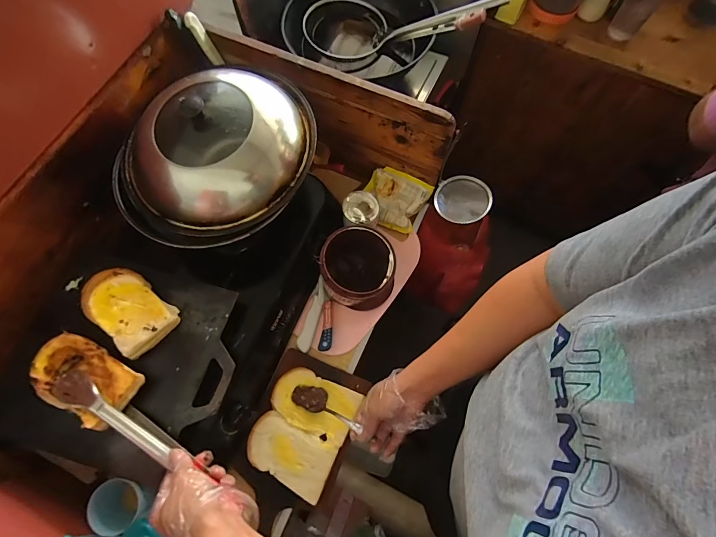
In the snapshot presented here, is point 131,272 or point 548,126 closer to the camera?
point 131,272

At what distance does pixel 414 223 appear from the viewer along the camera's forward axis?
0.796m

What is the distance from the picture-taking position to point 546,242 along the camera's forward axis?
58.19 inches

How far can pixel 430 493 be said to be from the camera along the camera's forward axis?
3.557 feet

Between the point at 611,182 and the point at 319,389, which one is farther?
the point at 611,182

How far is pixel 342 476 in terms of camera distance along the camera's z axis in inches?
41.54

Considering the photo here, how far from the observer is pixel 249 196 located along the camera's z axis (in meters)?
0.612

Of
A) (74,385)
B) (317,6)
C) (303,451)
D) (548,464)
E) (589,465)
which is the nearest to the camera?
(589,465)

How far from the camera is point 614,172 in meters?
1.141

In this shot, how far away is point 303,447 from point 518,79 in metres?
1.086

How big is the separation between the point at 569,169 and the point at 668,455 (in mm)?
1213

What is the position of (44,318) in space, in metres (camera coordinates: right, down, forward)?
(-0.558, 0.089, 0.645)

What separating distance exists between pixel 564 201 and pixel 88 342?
4.664 feet

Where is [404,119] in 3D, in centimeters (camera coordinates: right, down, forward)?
(8.2, -26.4, 64.2)

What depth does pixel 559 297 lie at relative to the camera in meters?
0.397

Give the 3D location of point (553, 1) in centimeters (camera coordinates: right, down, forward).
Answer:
(49.5, -67.6, 91.6)

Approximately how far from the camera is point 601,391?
25.4 cm

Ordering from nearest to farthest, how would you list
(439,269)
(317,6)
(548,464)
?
(548,464) → (317,6) → (439,269)

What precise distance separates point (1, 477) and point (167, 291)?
0.379m

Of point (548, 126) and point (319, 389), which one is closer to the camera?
point (319, 389)

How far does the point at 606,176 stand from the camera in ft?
3.827

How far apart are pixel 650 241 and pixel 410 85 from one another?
35.08 inches

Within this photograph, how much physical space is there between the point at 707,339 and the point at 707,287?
3.8cm
